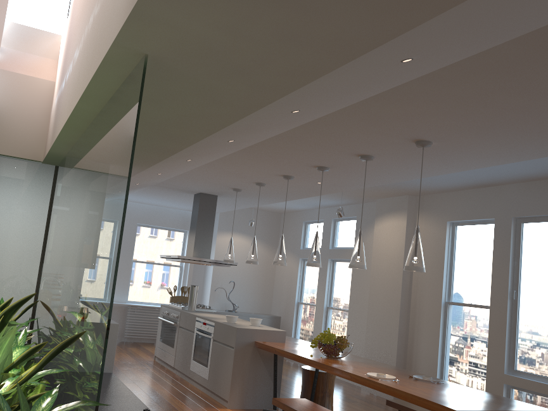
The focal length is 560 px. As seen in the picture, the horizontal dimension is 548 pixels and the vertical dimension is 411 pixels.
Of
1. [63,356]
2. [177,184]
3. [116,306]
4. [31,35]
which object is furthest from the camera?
[116,306]

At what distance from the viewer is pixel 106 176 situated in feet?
9.39

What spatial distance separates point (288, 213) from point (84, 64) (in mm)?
7818

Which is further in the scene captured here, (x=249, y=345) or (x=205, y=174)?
(x=205, y=174)

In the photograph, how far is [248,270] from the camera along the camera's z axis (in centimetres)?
1075

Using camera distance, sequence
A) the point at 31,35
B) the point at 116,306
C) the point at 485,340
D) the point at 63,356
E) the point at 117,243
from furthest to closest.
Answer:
1. the point at 116,306
2. the point at 485,340
3. the point at 31,35
4. the point at 63,356
5. the point at 117,243

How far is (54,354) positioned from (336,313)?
7.03 metres

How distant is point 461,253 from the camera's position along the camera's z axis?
696 centimetres

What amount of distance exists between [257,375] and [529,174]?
3500 mm

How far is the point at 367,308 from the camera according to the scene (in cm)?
805

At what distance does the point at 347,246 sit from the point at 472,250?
258cm

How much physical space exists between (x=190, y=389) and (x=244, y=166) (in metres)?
2.72

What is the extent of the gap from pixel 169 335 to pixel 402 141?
4.90 meters

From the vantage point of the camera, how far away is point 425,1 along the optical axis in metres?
1.79

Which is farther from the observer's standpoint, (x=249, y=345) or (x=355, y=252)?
(x=249, y=345)

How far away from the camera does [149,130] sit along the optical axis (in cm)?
381

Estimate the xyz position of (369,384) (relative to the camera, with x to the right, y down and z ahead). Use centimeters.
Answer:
(71, 134, 423)

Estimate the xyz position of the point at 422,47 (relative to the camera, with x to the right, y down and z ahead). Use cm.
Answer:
(61, -65, 232)

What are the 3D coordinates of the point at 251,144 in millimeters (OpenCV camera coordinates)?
(-195, -536, 4920)

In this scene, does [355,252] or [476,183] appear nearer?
[355,252]

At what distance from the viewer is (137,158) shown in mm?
4826

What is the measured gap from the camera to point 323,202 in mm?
9051

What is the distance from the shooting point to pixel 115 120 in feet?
9.45
